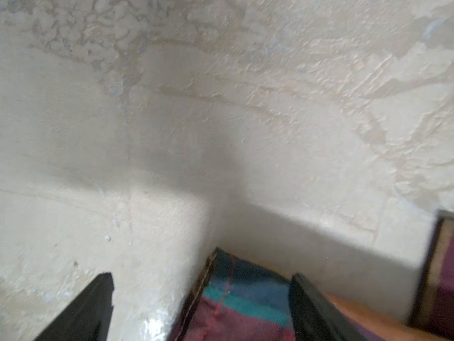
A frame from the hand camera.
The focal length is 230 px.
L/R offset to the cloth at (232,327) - 0.017 m right
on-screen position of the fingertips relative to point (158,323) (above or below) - above
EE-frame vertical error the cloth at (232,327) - 0.033 m down
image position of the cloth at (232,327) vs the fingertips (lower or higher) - lower
